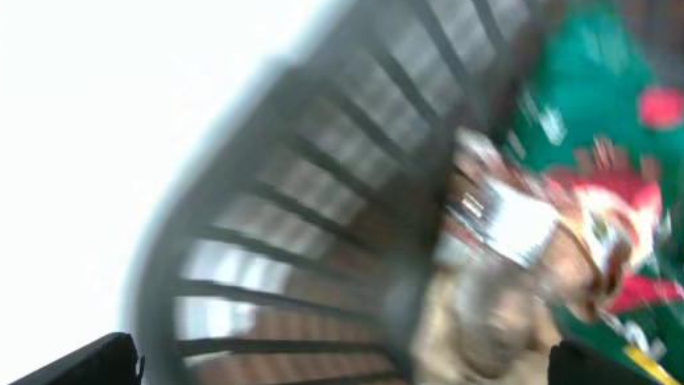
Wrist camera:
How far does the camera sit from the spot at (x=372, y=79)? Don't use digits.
Twenty-seven centimetres.
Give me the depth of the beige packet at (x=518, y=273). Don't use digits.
Twenty-seven centimetres.
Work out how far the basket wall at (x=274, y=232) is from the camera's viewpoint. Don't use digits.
Thirty centimetres.
